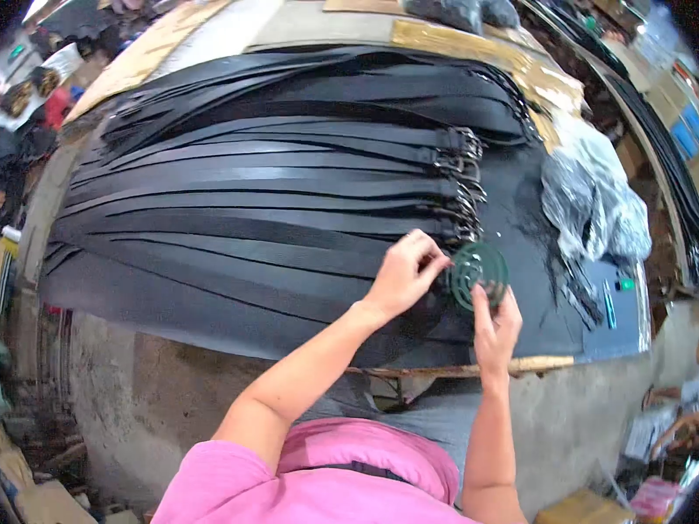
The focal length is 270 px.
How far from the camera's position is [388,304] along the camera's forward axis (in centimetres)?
31.8

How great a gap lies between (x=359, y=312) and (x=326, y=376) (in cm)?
9.5

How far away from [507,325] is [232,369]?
3.361 feet

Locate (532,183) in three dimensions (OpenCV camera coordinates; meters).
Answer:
(0.374, -0.166, 0.440)

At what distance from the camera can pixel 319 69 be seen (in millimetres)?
442

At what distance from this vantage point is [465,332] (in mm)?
350

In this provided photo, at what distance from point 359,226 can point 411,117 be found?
0.244m

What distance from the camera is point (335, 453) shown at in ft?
0.958

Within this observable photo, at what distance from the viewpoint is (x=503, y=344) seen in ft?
0.910

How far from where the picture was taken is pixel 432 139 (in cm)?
43.4

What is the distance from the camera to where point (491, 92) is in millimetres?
445

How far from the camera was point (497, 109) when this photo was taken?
44.7 cm

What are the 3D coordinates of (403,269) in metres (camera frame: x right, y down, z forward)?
(0.065, 0.009, 0.318)

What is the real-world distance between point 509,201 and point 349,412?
472 millimetres

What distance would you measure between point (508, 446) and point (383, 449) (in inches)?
7.09

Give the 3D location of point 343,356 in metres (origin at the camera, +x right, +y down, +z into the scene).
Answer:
(-0.008, 0.120, 0.329)

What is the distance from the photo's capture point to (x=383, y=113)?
0.437 meters
